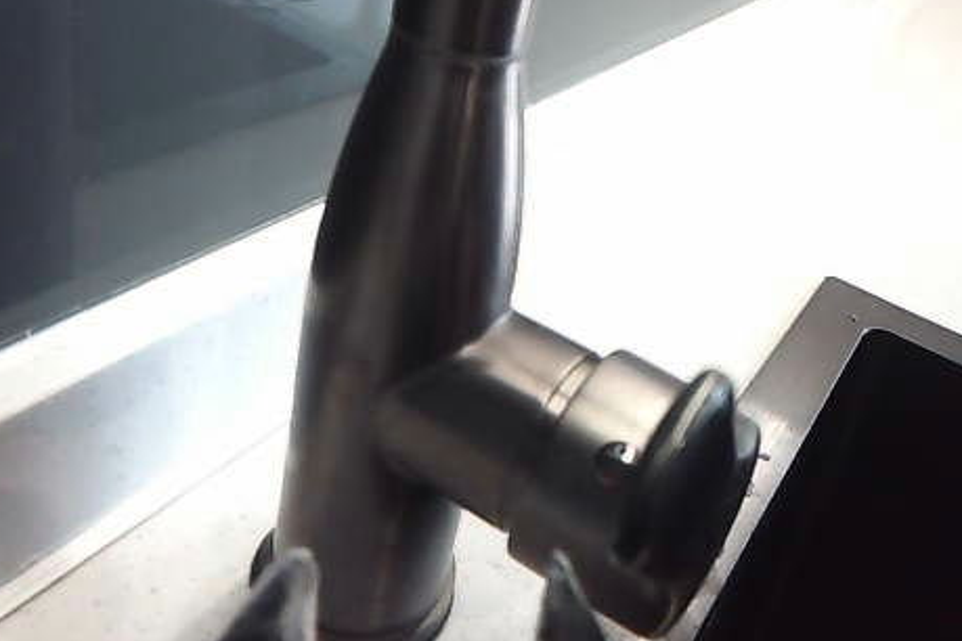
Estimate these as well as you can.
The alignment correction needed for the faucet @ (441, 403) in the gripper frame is 0.01 meters left and 0.04 meters down.
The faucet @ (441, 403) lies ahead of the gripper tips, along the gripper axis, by 0.07 meters.
